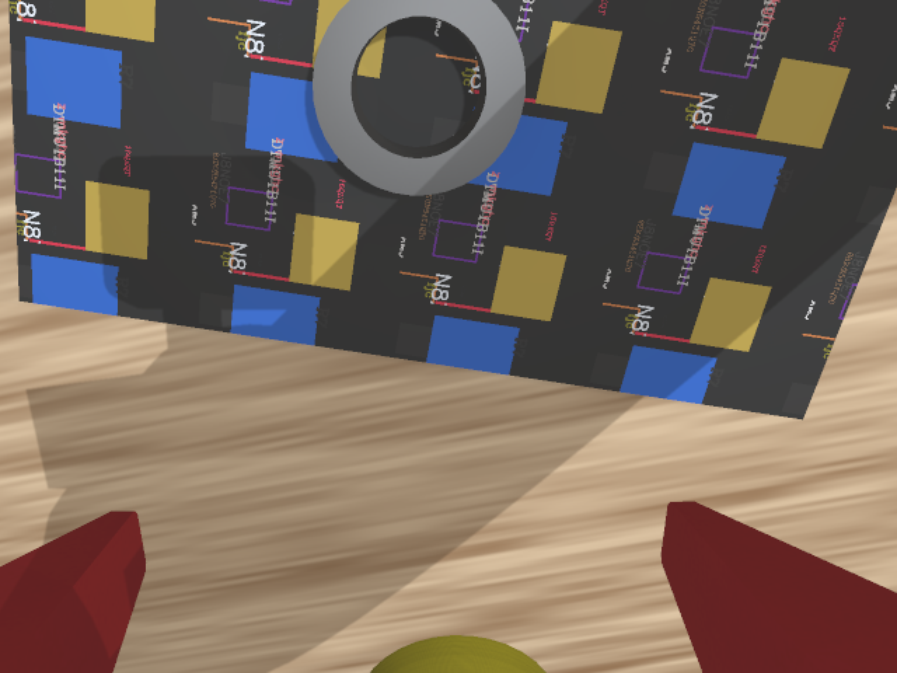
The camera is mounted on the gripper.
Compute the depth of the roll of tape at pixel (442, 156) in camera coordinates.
about 0.185 m
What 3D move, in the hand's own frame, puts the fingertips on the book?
right 0.047 m, up 0.004 m, forward 0.118 m
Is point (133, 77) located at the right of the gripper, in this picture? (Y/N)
N
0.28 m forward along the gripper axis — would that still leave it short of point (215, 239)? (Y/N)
N
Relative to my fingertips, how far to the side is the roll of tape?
right 0.011 m
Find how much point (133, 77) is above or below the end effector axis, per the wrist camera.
up 0.053 m
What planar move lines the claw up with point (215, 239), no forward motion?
left 0.051 m, up 0.010 m
